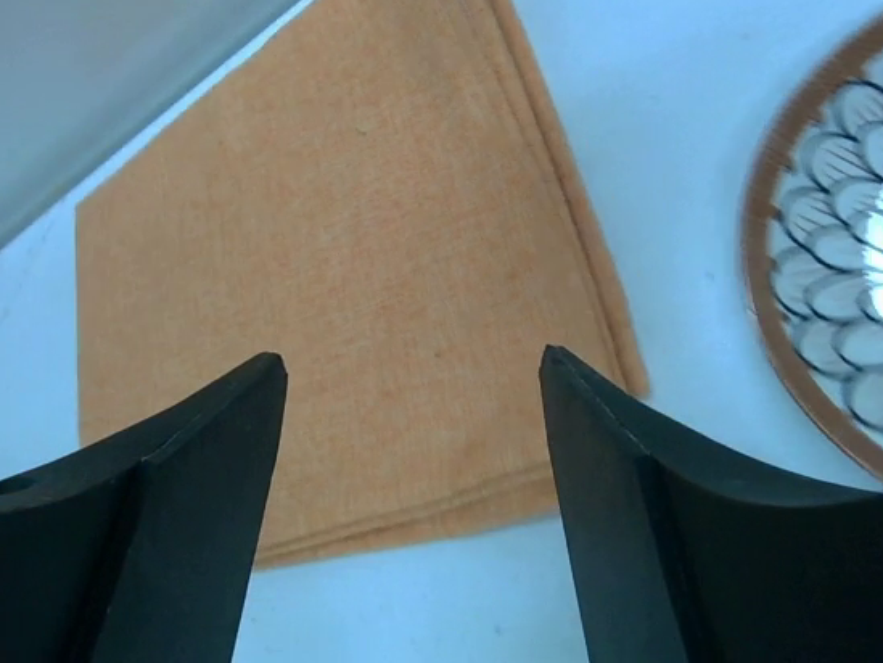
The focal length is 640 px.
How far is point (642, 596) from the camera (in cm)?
8.0
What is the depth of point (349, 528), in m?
0.352
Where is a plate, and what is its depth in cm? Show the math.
Position in the image: (843, 232)
Edge pixels: (844, 45), (844, 448)
Size in the image = 448 - 45 = 403 px
Real size ~ 15.4 cm
Depth = focal length * real size / size in the image = 640 * 15.4 / 403 = 24.5 cm
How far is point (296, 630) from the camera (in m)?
0.389
